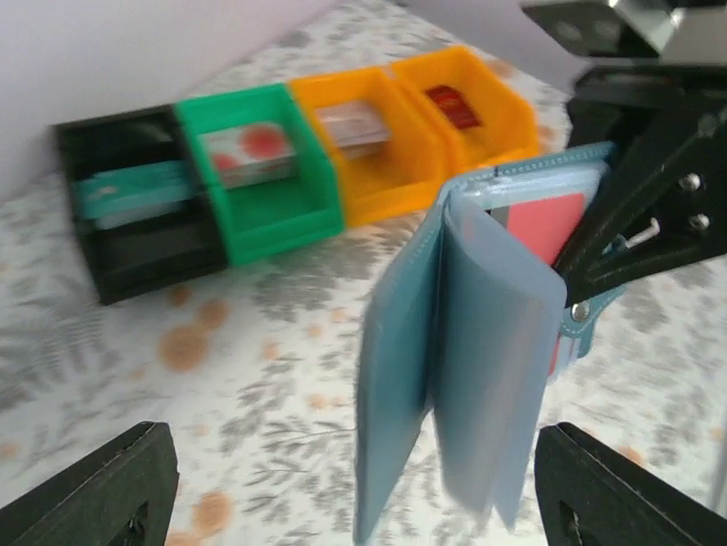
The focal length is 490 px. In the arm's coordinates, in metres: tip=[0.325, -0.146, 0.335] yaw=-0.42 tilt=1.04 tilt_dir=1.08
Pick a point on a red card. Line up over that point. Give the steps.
Red card: pixel (546, 222)
Going straight down, the gripper lands: below the image
Gap right in the image ≈ 0.078 m
Gap up in the image ≈ 0.094 m
Image right, in the arm's axes = (cos(yaw), sin(yaw)) = (cos(-0.42), sin(-0.42)) = (0.913, -0.408)
Image up, in the arm's axes = (-sin(yaw), cos(yaw)) = (0.408, 0.913)
Move = gap right × image right + gap up × image up = 0.078 × (0.913, -0.408) + 0.094 × (0.408, 0.913) = (0.110, 0.054) m
Goal = tip + move = (0.325, -0.146) + (0.110, 0.054) = (0.435, -0.092) m
Length of the move = √(0.110² + 0.054²) = 0.123 m
Lined up before the move (within 0.02 m)? 0.123 ≥ 0.02, so no
